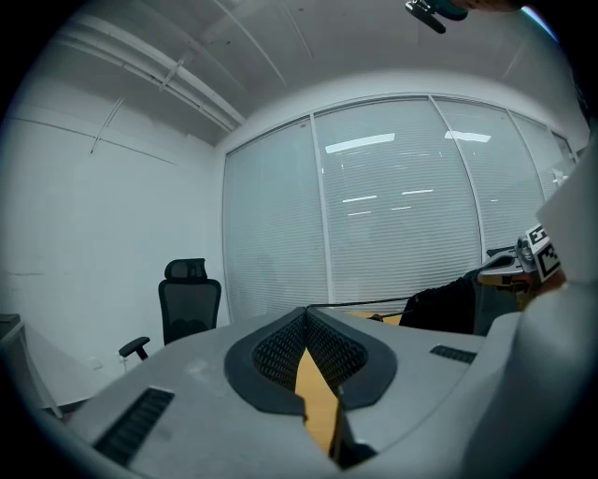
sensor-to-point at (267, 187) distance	1.139 m
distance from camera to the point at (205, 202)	1.276 m
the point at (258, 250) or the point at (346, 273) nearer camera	The point at (346, 273)
